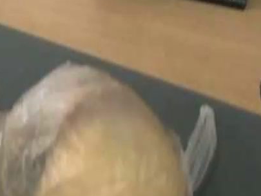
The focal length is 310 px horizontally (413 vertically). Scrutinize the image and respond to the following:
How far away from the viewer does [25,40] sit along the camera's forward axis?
31.4 centimetres

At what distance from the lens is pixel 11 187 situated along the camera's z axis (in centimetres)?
12.8

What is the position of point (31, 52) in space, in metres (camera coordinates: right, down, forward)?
(-0.097, -0.033, 0.298)

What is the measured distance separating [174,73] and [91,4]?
0.147m

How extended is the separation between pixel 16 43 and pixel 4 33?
0.080ft

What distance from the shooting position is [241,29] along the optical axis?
1.101 feet

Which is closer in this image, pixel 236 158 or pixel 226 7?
pixel 236 158

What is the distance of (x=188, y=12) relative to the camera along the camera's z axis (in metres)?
0.361

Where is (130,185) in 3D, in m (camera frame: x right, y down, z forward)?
(0.000, 0.025, 0.122)

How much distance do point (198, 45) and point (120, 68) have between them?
8.2cm

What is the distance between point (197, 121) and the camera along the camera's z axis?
23.7cm

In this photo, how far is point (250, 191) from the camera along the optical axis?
0.650 feet

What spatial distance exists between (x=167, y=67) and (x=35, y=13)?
6.73 inches

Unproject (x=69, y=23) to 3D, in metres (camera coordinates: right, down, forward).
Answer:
(-0.069, -0.061, 0.341)

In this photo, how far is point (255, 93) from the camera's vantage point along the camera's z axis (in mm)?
261

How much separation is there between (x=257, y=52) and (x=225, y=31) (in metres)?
0.039

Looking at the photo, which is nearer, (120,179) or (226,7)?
(120,179)

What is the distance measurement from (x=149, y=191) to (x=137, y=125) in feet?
0.069

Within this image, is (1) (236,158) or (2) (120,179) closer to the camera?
(2) (120,179)

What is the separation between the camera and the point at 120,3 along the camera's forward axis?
14.90 inches

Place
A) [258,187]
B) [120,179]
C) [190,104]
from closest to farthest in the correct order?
1. [120,179]
2. [258,187]
3. [190,104]

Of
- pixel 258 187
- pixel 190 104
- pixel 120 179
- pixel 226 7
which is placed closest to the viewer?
pixel 120 179

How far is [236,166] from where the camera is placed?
0.690 feet
